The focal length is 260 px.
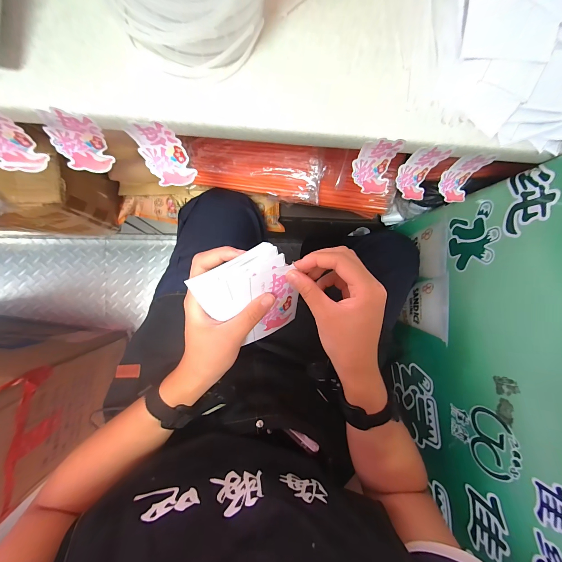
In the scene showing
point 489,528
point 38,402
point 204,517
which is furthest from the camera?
point 38,402

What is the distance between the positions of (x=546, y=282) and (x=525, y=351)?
0.09 metres

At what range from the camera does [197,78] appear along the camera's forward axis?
0.26 meters

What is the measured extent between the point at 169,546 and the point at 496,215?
52.7 cm

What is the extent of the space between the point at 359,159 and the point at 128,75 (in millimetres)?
252

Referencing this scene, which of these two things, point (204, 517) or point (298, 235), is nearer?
point (204, 517)

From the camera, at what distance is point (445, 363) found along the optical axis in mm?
466

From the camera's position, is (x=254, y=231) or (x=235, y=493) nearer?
(x=235, y=493)

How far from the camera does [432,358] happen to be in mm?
499

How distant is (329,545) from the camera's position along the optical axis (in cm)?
19.9

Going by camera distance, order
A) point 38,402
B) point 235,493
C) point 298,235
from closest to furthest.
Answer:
point 235,493 < point 38,402 < point 298,235

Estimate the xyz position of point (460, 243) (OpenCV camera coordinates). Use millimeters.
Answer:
(304, -63, 444)

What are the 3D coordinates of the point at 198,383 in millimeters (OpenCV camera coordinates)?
(-83, 102, 263)

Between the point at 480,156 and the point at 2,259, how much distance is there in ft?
4.47

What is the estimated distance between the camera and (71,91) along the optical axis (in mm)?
237

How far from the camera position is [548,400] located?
1.000 feet

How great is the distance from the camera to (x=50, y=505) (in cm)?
26.1

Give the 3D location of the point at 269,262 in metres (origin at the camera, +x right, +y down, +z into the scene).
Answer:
(-0.011, -0.017, 0.245)

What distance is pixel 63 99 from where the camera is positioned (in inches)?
9.25

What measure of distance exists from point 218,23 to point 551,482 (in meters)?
0.58

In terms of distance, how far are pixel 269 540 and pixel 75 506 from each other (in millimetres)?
209

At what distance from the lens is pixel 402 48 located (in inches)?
11.19
